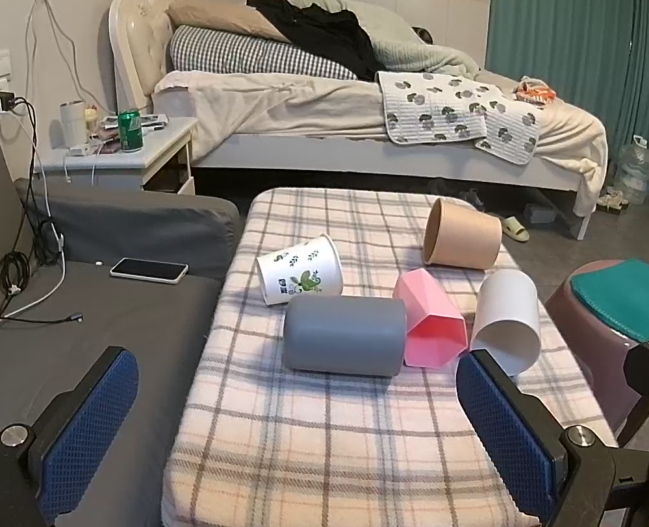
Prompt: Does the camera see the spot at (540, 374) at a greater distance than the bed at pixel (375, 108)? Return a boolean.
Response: false

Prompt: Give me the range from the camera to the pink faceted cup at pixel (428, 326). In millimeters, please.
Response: 348 millimeters

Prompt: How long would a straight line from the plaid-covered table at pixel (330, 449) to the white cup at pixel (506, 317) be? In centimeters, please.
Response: 19.0 centimeters

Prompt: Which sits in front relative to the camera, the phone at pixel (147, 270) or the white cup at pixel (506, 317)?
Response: the white cup

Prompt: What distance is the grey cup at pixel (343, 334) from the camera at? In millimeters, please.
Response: 329 millimeters

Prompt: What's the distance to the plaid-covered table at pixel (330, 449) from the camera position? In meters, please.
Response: 0.293 meters

